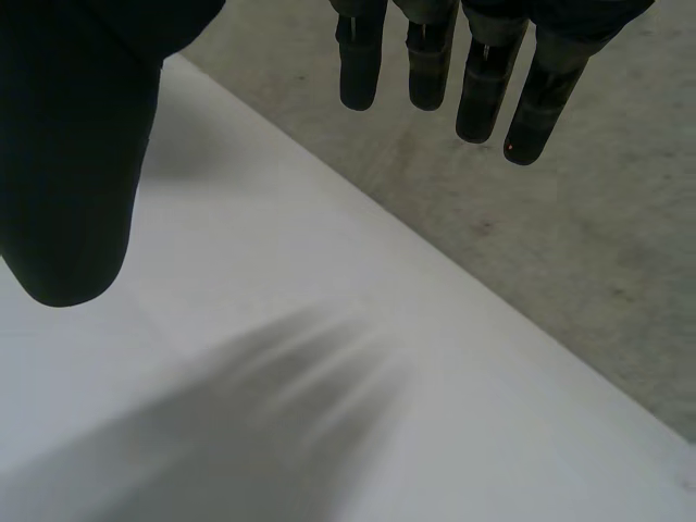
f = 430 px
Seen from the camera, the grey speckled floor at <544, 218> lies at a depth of 625 mm.
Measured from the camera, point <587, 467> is 435 mm away.
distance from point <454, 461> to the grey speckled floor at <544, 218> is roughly 399 mm
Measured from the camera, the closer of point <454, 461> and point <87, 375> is point <87, 375>.
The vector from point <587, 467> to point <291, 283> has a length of 360 mm.
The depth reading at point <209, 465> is 282 mm.
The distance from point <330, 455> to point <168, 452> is 118 mm.
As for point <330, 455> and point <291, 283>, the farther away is point <291, 283>.
